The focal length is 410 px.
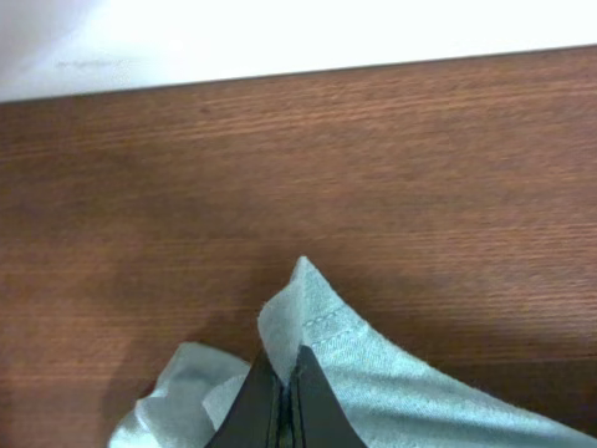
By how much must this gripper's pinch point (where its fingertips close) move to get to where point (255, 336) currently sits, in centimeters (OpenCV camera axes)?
(-1.8, 2.0, 9.8)

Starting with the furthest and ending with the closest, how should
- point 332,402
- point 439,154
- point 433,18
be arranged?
point 439,154 → point 433,18 → point 332,402

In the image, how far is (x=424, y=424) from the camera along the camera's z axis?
0.166m

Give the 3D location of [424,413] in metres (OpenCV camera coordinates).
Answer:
(0.052, 0.078, 0.167)

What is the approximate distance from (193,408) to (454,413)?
0.371 feet

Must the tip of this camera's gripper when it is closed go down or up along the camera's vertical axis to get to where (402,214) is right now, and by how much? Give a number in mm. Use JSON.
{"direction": "up", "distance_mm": 38}

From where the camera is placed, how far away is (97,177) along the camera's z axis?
0.692ft

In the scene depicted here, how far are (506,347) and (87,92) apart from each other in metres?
0.249

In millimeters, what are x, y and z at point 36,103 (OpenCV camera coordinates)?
(-146, -67, 220)

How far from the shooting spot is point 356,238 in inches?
7.77

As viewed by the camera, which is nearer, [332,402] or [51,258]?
[332,402]

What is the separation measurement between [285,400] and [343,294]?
0.400 feet

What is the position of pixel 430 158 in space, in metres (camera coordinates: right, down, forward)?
(0.065, -0.032, 0.201)

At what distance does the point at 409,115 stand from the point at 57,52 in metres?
0.170

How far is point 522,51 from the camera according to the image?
20.7cm

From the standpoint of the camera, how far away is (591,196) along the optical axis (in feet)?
0.635

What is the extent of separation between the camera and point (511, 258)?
0.191m

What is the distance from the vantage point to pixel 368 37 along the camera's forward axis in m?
0.189

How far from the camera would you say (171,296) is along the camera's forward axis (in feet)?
0.652

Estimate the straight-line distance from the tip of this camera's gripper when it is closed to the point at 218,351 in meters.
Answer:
0.107

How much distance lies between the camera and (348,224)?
0.651ft

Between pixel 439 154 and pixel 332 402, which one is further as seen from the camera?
pixel 439 154

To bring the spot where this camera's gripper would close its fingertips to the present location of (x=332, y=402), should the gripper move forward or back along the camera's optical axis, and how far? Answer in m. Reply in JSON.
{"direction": "back", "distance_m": 0.028}

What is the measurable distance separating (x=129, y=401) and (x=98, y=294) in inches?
2.14

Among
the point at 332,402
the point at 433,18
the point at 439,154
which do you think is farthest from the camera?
the point at 439,154

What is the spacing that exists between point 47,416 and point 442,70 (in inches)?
10.32

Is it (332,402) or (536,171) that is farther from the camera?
(536,171)
